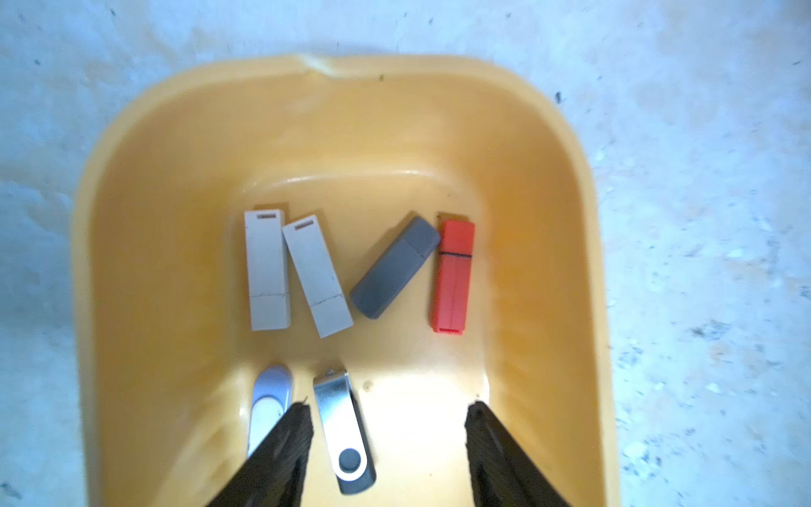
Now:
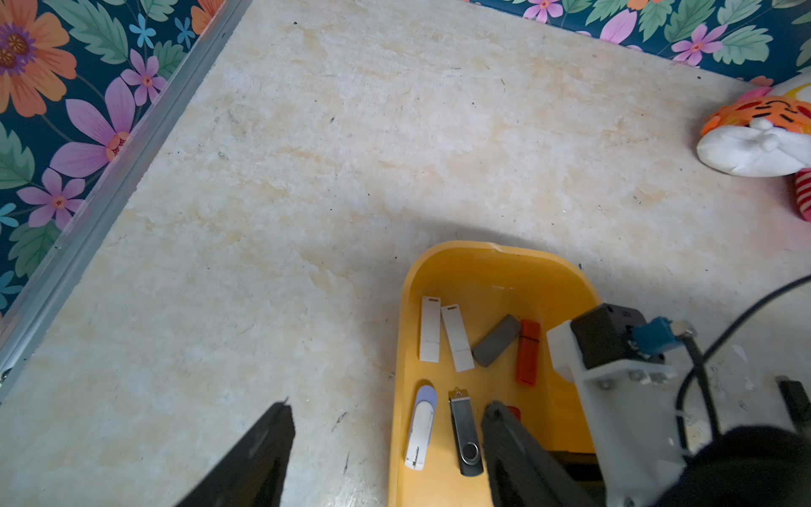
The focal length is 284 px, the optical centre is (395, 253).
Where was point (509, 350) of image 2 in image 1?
[417, 282]
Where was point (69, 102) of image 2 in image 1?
out of view
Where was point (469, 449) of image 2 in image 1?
[348, 457]
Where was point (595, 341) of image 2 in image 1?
moved
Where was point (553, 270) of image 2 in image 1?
[483, 105]
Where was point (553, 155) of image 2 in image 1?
out of view
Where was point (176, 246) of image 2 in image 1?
out of view
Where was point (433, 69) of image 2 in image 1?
out of view
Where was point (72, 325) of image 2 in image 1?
out of view
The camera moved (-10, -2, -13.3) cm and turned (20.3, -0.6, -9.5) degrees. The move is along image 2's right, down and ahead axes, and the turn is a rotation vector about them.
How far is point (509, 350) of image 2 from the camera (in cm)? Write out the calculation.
Match in image 1: (417, 282)
Lens distortion: small
Without the rotation = (417, 282) rotated by (-20.3, 0.6, 9.5) degrees = (408, 396)
Parallax in x = 408 - 509 = -101 px
Pixels from centre = 408 - 395 = 13 px
Depth = (focal length · move right - pixels from centre · move ahead) / parallax = (284 · (-10) - 13 · (-13.3)) / (-101) = (-2840 - (-172.9)) / (-101) = -2667.1 / (-101) = 26.4 cm
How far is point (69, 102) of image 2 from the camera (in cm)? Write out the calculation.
Match in image 1: out of view, so can't triangulate
Estimated depth ≈ 28.9 cm
